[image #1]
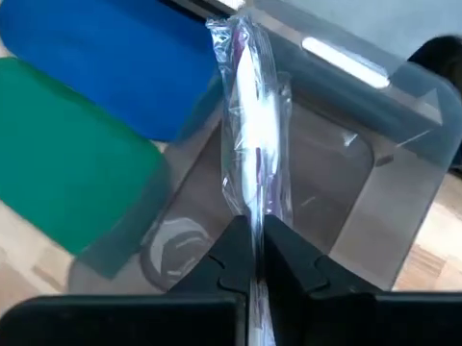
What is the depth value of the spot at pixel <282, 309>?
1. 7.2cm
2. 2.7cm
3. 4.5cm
1
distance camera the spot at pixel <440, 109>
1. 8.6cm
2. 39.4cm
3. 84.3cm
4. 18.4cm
4
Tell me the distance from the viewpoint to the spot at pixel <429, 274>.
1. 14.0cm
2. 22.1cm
2
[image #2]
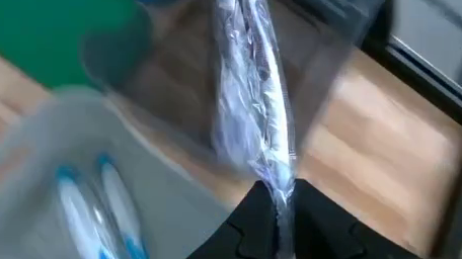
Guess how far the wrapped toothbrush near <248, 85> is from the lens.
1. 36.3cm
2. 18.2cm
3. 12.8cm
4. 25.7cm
3
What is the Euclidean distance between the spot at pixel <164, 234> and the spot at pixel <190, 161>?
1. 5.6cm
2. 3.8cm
1
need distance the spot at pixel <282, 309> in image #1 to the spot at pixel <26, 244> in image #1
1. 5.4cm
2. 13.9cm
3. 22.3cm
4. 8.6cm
3
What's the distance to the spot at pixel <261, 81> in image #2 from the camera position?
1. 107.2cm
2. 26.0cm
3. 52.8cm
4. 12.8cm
4
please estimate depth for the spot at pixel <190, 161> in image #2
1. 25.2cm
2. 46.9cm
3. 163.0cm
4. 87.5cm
1
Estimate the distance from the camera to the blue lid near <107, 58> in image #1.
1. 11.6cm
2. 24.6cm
2
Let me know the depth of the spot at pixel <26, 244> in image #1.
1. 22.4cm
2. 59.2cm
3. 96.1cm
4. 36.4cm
1
